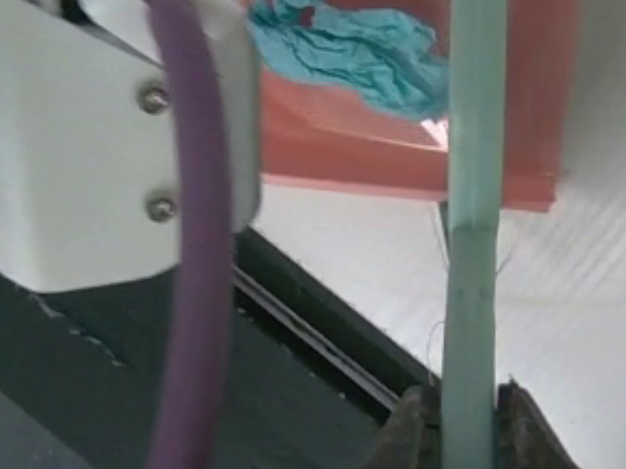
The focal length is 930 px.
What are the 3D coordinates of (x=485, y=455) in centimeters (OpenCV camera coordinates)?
(2.0, 2.6, 10.6)

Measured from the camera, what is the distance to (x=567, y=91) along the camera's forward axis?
28.0 centimetres

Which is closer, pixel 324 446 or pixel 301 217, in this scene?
pixel 301 217

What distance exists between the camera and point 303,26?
0.999ft

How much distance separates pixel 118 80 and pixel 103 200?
21 millimetres

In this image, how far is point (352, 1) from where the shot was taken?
12.10 inches

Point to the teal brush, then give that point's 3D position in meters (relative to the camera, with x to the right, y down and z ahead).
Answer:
(479, 31), at (0.024, -0.029, 0.131)

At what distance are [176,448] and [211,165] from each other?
3.9cm

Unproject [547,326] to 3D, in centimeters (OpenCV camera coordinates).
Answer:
(8.2, 3.2, 31.4)

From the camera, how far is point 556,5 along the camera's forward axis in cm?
27.3

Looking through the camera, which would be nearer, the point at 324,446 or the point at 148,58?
the point at 148,58

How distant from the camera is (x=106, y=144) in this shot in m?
0.16

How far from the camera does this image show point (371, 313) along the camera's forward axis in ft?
1.14

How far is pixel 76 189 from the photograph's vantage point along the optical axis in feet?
0.55

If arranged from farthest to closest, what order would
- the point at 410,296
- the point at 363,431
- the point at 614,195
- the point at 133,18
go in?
the point at 363,431 > the point at 410,296 > the point at 614,195 > the point at 133,18

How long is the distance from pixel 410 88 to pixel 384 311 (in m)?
0.09

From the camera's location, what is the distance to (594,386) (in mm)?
313

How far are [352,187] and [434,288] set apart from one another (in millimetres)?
46
